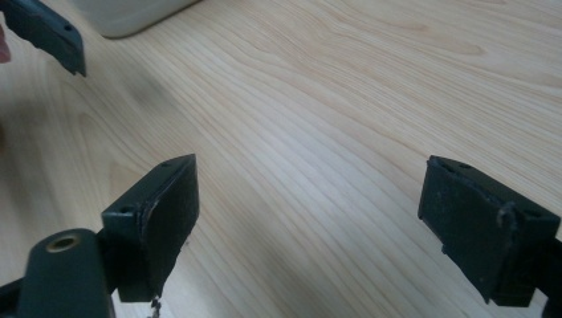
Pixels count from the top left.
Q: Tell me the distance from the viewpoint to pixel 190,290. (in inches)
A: 4.9
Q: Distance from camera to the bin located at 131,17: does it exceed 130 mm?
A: yes
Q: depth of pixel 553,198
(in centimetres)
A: 12.9
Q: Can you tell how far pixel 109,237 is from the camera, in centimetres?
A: 6.1
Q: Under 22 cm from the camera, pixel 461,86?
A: yes
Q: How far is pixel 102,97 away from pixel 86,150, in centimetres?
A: 4.8
